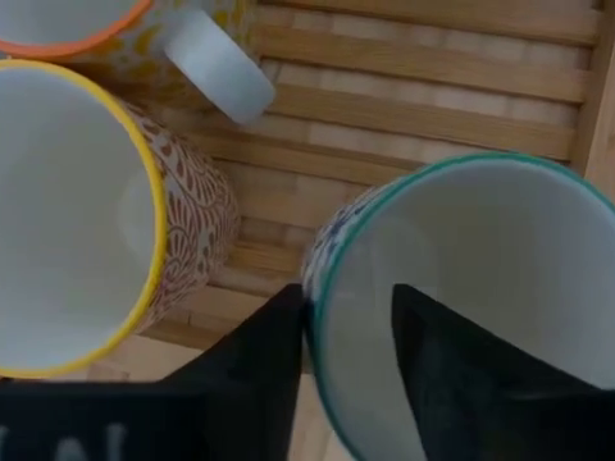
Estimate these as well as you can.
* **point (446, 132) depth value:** 20 cm.
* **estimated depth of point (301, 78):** 21 cm.
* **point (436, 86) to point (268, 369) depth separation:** 13 cm.
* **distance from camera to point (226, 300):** 22 cm.
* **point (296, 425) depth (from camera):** 22 cm.
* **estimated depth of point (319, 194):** 21 cm.
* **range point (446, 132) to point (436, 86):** 2 cm.
